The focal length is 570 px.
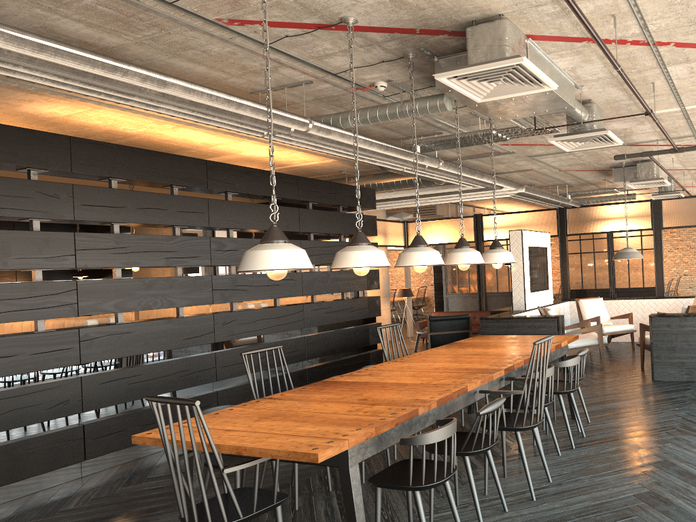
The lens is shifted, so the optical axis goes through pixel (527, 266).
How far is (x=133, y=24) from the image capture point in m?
3.43

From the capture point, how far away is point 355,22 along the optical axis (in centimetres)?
350

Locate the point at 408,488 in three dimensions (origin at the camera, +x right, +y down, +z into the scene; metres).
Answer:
(-0.58, 1.09, 2.77)

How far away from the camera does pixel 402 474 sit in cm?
294

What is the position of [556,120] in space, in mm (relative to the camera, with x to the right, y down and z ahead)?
(313, -1603, 6207)

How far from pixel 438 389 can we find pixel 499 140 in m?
3.38

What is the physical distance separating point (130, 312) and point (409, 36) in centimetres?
850

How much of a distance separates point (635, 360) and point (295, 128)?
19.7ft

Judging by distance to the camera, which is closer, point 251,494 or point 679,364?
point 251,494

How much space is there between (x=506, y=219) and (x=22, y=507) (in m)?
9.39

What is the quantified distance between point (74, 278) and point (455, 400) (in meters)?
9.64

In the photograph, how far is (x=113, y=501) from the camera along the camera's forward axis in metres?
3.99

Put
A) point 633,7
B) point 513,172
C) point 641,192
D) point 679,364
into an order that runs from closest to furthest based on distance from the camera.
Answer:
point 633,7
point 679,364
point 513,172
point 641,192

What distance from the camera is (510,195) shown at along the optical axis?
31.4ft

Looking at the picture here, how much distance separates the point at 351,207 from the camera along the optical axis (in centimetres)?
783

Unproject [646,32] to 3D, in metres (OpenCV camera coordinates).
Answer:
(0.82, -1.63, 3.93)

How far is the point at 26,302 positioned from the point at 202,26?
8.38 feet

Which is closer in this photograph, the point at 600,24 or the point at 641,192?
the point at 600,24

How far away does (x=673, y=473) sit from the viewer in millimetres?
3999

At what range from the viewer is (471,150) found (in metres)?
7.54

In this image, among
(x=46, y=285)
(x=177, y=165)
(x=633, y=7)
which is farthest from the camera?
(x=177, y=165)

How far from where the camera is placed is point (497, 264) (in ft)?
17.4

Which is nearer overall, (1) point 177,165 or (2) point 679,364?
(1) point 177,165
